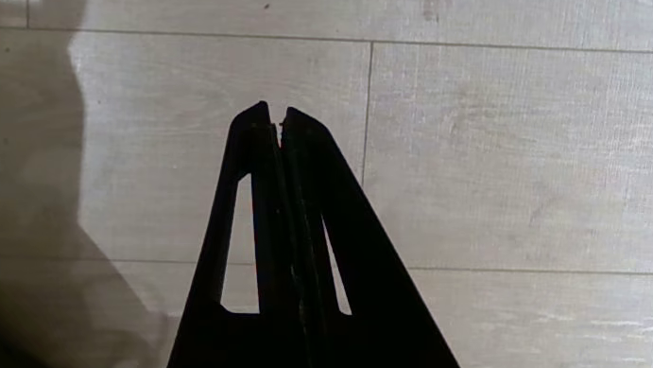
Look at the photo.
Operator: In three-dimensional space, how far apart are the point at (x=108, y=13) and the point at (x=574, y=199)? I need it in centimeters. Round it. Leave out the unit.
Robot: 44
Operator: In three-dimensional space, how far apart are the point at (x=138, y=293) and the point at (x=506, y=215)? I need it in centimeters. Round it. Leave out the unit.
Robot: 33
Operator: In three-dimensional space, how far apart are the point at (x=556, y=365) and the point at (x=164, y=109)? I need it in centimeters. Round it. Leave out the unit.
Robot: 43
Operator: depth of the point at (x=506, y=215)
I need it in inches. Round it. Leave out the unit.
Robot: 23
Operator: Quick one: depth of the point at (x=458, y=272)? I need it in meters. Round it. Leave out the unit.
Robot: 0.58
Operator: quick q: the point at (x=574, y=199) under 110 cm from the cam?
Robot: Yes
